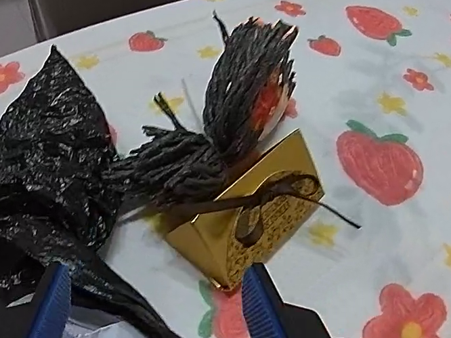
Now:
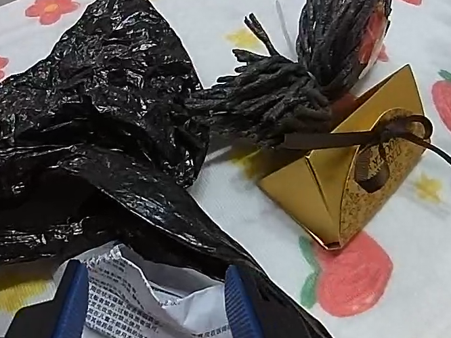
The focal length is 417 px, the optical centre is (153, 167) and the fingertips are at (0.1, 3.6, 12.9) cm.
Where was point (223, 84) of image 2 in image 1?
[134, 156]
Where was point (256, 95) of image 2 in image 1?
[161, 165]
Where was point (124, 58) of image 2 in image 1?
[56, 132]
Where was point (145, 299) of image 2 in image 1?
[64, 333]
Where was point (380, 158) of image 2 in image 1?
[258, 218]
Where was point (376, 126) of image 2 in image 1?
[259, 189]
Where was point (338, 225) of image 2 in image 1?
[226, 272]
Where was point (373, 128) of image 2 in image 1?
[256, 191]
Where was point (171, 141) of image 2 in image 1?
[86, 210]
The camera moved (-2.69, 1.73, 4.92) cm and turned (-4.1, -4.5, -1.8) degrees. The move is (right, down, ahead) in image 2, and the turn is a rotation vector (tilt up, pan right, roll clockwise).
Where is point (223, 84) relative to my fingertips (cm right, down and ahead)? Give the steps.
In image 1: (134, 156)
Lens distortion: small
Corrected for the turn = (134, 156) rotated by (4.1, 4.5, 1.8) degrees = (168, 126)
Shift in x = 168 - 223 = -55 px
Pixels from centre = 168 - 153 = 15 px
Depth = (focal length × move right - pixels from centre × move ahead) / shift = (417 × (-2.69) - 15 × 4.92) / (-55) = (-1121.73 - 73.8) / (-55) = -1195.53 / (-55) = 21.7 cm
Right of the camera = (x - centre x) × depth / focal length = (223 - 153) × 21.7 / 417 = 3.6 cm
Down from the camera = (y - centre y) × depth / focal length = (84 - 167) × 21.7 / 417 = -4.3 cm
From the fingertips = (right, down, depth) - fingertips = (3.6, -4.3, 21.7) - (0.1, 3.6, 12.9) = (3.5, -7.9, 8.8) cm
Between the fingers? no
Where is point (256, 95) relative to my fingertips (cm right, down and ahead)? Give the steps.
In image 1: (161, 165)
Lens distortion: small
Corrected for the turn = (161, 165) rotated by (4.1, 4.5, 1.8) degrees = (194, 136)
Shift in x = 194 - 256 = -62 px
Pixels from centre = 194 - 153 = 41 px
Depth = (focal length × move right - pixels from centre × move ahead) / shift = (417 × (-2.69) - 41 × 4.92) / (-62) = (-1121.73 - 201.72) / (-62) = -1323.45 / (-62) = 21.3 cm
Right of the camera ≈ 5.4 cm
Down from the camera ≈ -3.8 cm
From the fingertips = (right, down, depth) - fingertips = (5.4, -3.8, 21.3) - (0.1, 3.6, 12.9) = (5.3, -7.4, 8.4) cm
Between the fingers? no
